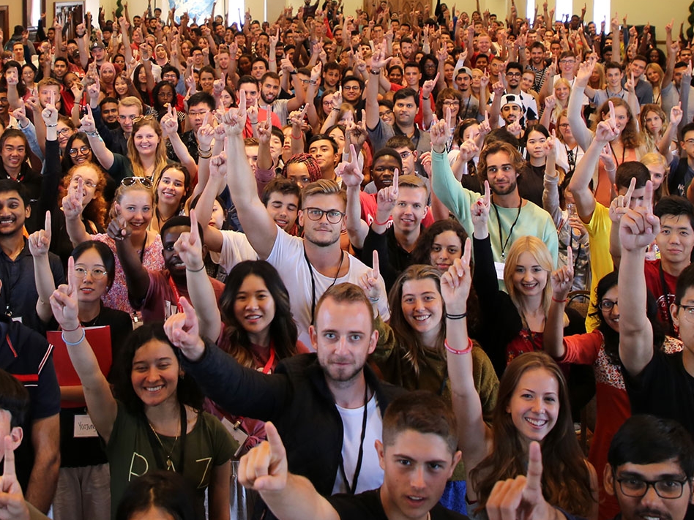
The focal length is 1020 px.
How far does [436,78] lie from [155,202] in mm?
4517

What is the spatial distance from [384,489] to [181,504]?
49 cm

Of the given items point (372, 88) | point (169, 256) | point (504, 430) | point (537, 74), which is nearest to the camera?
point (504, 430)

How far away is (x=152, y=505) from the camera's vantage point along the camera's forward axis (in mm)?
2372

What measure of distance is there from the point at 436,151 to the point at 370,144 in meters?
2.30

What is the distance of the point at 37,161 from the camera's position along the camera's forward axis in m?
6.61

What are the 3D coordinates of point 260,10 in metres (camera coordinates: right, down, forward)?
(-2.14, -6.20, 25.28)

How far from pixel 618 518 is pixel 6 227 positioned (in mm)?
2773

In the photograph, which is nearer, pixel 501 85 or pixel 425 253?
pixel 425 253

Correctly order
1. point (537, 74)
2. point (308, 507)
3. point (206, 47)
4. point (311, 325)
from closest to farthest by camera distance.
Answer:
1. point (308, 507)
2. point (311, 325)
3. point (537, 74)
4. point (206, 47)

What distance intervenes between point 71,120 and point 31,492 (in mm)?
4259

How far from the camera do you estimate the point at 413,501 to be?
2.28 meters

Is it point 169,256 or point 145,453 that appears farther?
point 169,256

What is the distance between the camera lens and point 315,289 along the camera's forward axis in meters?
3.84

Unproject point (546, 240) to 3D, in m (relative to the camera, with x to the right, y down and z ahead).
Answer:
(0.88, -0.08, 4.55)

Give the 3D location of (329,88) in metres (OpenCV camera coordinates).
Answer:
(-0.16, -1.58, 9.44)

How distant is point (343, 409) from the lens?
9.05 ft

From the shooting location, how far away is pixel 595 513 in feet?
9.23

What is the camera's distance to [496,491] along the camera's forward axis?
7.20 ft

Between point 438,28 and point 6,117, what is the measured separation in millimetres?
9938

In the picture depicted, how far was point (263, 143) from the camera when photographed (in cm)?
568

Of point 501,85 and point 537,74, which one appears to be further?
point 537,74

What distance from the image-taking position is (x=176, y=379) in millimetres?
2956
